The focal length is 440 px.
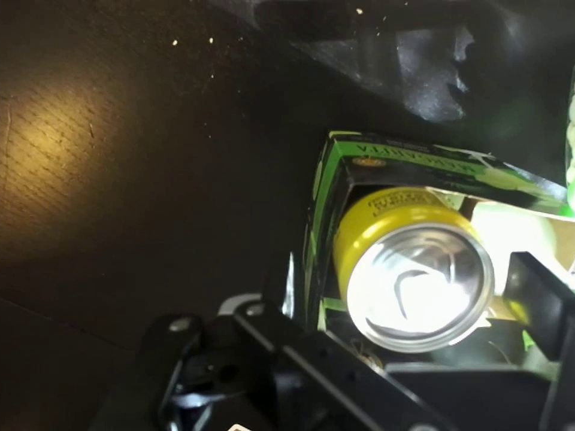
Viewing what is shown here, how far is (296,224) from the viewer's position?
0.309 m

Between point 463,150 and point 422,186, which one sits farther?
point 463,150

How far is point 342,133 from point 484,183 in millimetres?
95

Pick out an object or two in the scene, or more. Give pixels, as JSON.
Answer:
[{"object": "carton", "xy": [432, 164]}]

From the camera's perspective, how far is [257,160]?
0.290 meters

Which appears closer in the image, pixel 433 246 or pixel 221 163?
pixel 433 246

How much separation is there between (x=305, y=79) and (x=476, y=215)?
142 mm

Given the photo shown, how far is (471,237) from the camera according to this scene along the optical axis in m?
0.147

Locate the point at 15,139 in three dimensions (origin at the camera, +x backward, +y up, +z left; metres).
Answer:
(-0.286, 0.047, 0.167)

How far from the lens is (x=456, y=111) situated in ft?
0.909

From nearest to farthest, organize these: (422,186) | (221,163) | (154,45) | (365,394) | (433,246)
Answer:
(365,394), (433,246), (422,186), (154,45), (221,163)

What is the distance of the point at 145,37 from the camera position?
261mm

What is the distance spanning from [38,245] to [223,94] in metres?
0.168

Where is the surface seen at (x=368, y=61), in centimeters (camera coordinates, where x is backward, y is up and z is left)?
(-26.5, 9.4, -4.9)

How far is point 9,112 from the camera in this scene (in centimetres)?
27.9

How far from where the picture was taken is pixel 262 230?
1.023 feet

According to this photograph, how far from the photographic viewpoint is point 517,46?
26.1cm

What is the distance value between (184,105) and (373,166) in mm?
137
